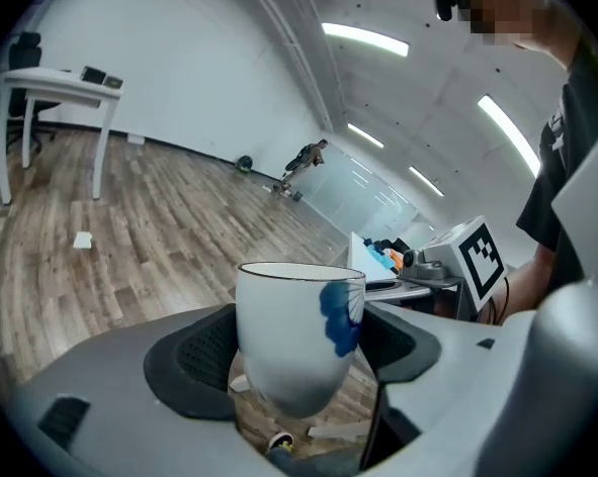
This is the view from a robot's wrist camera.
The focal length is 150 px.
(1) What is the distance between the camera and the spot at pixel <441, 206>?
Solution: 4137 mm
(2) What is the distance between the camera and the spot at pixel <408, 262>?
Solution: 150 mm
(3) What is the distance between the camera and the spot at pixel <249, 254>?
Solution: 1391 mm
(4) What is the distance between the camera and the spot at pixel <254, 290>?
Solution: 67 mm
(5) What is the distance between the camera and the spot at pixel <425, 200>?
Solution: 4332 mm
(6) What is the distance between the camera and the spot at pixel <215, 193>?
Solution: 1840 mm
